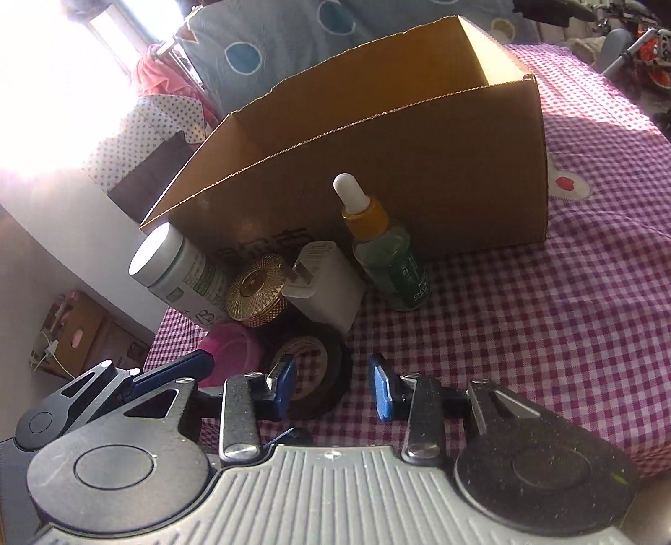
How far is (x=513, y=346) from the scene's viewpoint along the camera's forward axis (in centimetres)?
13.9

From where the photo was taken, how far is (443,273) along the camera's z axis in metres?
0.186

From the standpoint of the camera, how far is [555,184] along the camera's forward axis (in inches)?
6.86

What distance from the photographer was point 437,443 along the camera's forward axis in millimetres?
60

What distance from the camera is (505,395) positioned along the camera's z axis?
0.074 m

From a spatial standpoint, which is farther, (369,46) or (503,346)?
(369,46)

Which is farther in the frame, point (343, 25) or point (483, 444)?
point (343, 25)

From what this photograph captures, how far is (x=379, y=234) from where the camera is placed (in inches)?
5.73

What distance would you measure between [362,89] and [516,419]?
32.5cm

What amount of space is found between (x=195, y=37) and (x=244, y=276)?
1687 mm

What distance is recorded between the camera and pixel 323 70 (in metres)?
0.273

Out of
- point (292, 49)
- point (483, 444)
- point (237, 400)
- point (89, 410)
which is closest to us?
point (483, 444)

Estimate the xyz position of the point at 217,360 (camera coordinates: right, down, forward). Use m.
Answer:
(-0.093, 0.060, 0.236)

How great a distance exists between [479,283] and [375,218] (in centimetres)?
7.8

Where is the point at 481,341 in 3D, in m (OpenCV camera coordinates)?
(0.078, 0.029, 0.151)

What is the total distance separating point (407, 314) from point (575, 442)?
5.37 inches

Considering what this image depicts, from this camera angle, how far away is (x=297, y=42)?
3.723 feet

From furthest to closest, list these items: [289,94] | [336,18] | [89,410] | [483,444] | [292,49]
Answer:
[292,49], [336,18], [289,94], [89,410], [483,444]

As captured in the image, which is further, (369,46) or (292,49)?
(292,49)

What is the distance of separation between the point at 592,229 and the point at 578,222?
11 millimetres

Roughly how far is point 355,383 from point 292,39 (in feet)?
5.089

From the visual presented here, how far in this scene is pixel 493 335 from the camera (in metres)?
0.148

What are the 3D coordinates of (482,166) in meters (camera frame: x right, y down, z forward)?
(0.071, -0.057, 0.129)
